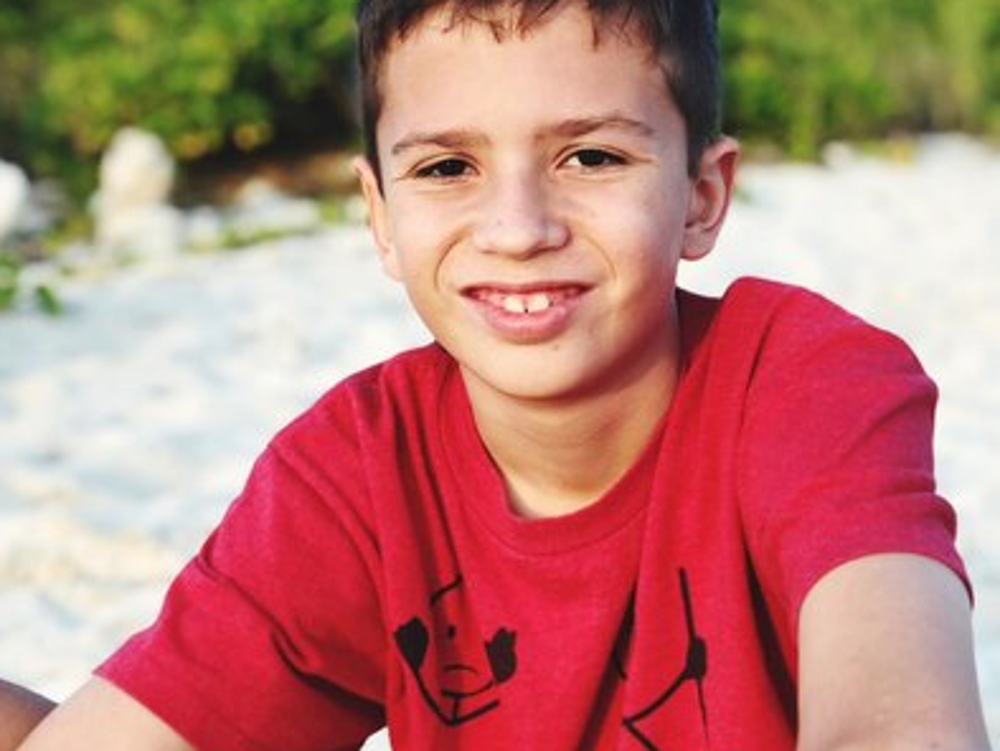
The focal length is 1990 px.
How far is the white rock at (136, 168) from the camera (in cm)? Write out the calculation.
Endpoints: (132, 127), (132, 209)
True size ≈ 32.2 cm
Size in the image = 209 - 127 = 82 px
Distance from the camera = focal length · true size / size in the image = 1990 · 32.2 / 82 = 781.4 cm
